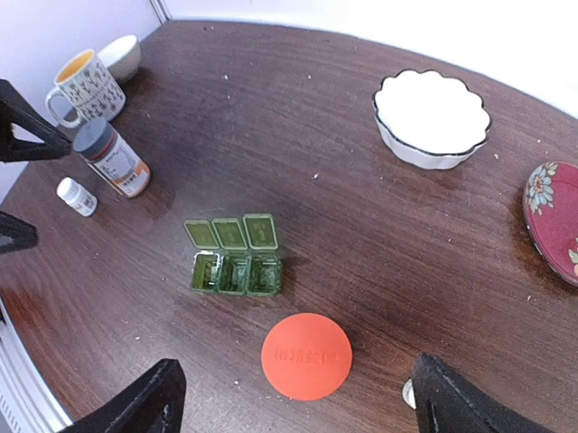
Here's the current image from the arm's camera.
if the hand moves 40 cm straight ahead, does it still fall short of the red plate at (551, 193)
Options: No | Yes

No

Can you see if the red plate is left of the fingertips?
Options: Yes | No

No

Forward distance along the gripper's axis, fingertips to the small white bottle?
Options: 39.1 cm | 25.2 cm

25.2 cm

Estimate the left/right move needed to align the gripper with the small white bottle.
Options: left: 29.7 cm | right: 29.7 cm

left: 29.7 cm

